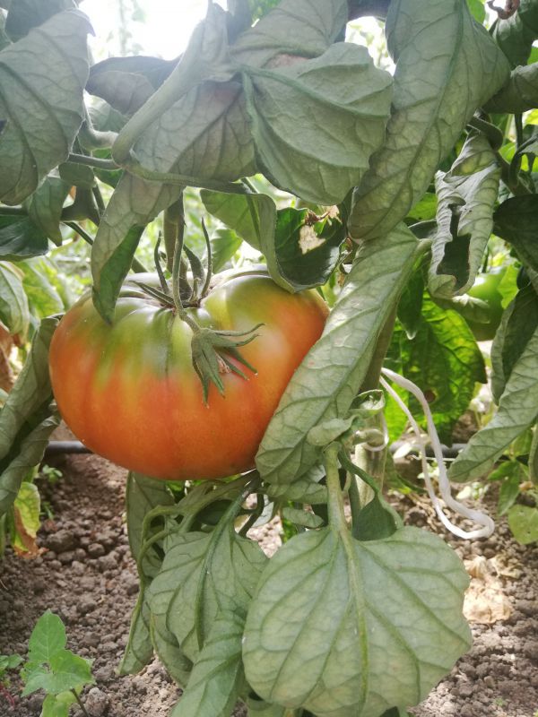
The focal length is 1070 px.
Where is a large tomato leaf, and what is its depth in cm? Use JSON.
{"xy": [351, 364], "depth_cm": 39.3}
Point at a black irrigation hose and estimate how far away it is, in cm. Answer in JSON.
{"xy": [80, 448], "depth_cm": 70.2}
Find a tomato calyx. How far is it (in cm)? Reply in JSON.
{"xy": [219, 355], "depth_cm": 40.8}
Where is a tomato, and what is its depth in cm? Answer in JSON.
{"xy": [162, 380], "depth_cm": 41.0}
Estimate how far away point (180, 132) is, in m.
0.363
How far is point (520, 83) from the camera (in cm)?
40.7
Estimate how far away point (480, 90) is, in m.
0.390
